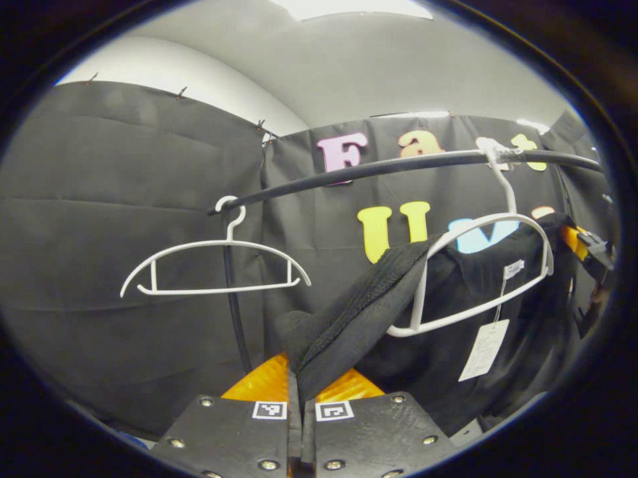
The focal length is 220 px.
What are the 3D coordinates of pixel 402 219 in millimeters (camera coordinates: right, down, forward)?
(375, -100, 899)

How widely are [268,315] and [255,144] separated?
3.885 ft

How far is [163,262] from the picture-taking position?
0.617 m

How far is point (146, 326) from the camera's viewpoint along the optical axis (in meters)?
0.497

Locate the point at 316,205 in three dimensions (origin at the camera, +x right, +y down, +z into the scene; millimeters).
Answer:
(-14, -193, 1063)

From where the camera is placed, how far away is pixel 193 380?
0.590 meters

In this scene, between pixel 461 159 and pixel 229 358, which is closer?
pixel 461 159

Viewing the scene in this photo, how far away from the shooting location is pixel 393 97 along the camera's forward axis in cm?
180.5

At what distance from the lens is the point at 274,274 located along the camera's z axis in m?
1.050

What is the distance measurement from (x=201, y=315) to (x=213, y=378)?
1.186 ft

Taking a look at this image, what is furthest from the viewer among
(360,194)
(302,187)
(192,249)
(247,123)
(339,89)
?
(339,89)

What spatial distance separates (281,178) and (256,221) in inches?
13.19

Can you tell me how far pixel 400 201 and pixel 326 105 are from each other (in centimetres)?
204.4

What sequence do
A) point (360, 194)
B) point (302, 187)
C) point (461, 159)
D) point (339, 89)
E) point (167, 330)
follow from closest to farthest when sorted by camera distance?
point (461, 159)
point (302, 187)
point (167, 330)
point (360, 194)
point (339, 89)

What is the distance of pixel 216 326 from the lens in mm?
767

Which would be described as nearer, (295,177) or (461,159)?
(461,159)

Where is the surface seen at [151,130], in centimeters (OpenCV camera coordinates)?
(-70.5, -54.8, 58.6)

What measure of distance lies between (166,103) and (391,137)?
3.986 feet

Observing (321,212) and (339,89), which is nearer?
(321,212)

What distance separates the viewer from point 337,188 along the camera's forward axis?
104.7 centimetres

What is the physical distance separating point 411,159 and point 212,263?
2.790 feet

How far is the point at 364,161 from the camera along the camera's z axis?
103.3cm

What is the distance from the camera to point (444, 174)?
2.858 feet
